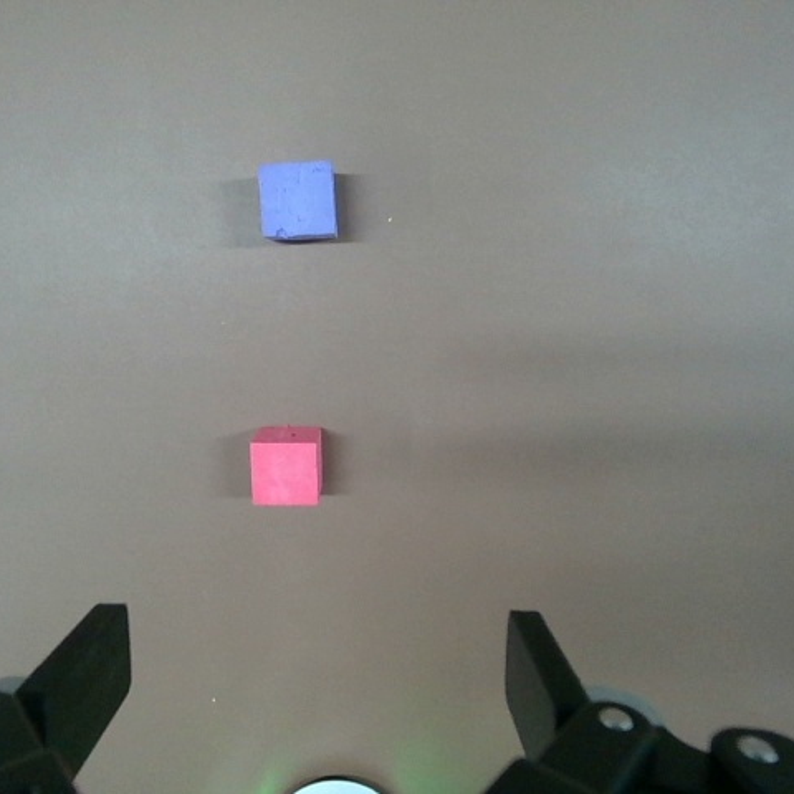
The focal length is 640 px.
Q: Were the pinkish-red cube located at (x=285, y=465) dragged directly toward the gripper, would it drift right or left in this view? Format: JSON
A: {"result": "right"}
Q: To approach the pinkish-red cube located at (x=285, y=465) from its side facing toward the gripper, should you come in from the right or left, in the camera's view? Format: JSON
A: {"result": "right"}
